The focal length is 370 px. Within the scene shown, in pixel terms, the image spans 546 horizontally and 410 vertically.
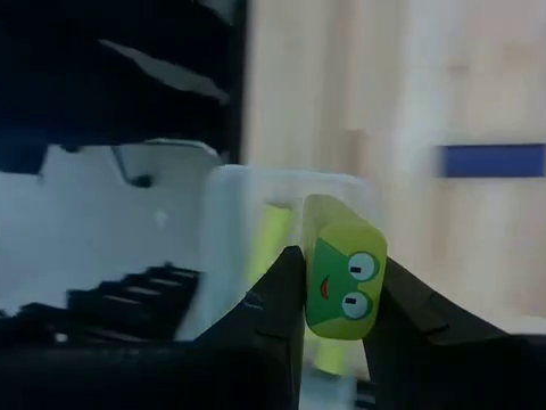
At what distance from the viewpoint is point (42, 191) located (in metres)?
1.490

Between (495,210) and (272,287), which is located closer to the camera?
(272,287)

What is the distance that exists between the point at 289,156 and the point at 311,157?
0.068ft

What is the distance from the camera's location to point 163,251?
129.7cm

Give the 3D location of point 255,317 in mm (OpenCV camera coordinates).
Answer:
(-3, 20, 66)

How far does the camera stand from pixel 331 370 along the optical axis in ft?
1.021

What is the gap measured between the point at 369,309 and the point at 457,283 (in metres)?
0.248

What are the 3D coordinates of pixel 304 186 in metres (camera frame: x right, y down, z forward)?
(0.029, -0.017, 0.331)

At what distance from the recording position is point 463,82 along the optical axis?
0.273m

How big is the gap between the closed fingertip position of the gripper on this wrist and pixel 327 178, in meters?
0.221

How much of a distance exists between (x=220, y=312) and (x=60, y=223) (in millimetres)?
1373

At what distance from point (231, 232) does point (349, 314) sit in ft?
0.824

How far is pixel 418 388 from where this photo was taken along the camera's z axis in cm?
6.3

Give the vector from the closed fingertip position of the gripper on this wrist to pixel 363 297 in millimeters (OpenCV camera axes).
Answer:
(1, 2, -30)

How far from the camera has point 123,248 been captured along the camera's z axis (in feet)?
4.461

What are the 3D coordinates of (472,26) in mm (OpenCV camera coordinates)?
(152, -136, 268)

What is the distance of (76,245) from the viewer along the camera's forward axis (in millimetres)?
1442

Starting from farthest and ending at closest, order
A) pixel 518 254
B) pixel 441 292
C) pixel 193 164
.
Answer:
1. pixel 193 164
2. pixel 441 292
3. pixel 518 254

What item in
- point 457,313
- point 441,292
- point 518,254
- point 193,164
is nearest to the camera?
point 457,313

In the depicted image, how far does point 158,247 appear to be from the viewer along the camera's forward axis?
4.276 ft

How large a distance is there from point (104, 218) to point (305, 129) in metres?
1.237

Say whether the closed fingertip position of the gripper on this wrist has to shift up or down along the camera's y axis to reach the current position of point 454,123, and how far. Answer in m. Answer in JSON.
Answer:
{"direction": "up", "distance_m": 0.081}

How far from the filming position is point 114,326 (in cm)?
42.1

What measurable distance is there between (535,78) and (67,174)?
1.519 meters

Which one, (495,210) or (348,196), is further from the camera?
(348,196)

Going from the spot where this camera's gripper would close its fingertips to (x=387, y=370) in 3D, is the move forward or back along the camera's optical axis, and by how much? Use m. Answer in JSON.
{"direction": "back", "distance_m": 0.032}

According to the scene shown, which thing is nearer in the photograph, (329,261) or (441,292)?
(329,261)
